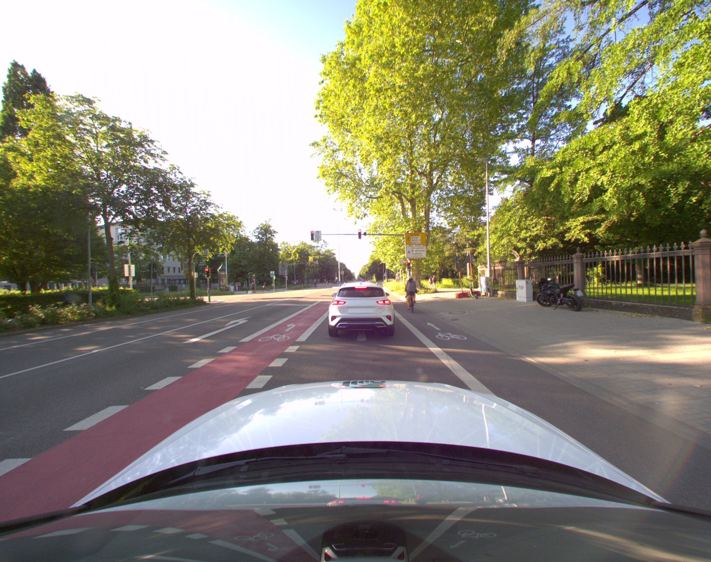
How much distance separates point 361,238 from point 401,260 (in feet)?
13.0

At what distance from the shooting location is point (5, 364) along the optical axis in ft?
17.7

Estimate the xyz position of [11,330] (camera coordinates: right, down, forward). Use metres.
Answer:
(-13.40, 1.94, 10.20)

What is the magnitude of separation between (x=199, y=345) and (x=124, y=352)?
147 centimetres

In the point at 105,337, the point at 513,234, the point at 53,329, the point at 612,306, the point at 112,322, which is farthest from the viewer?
the point at 513,234

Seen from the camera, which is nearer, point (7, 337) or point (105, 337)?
point (105, 337)

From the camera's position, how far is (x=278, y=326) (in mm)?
9079

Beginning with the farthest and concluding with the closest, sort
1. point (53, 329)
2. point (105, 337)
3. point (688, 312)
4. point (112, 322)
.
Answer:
point (112, 322)
point (53, 329)
point (105, 337)
point (688, 312)

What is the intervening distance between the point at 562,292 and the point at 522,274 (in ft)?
14.9

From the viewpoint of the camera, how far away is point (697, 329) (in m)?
5.86

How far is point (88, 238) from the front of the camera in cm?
1852

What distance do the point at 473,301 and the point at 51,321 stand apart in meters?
19.9

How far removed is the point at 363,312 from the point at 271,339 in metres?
2.56

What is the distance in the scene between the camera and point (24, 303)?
15029 mm

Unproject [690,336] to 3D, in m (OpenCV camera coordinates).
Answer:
(6.77, 1.15, 5.47)

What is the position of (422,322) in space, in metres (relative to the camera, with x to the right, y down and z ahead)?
(2.25, 1.54, 9.59)

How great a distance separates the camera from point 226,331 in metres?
8.32

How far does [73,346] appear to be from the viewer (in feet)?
23.0

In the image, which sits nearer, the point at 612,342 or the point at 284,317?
the point at 612,342

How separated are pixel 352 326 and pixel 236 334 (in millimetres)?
3738

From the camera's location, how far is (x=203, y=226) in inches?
795

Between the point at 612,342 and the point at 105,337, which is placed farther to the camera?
the point at 105,337

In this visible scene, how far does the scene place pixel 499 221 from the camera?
1763 centimetres
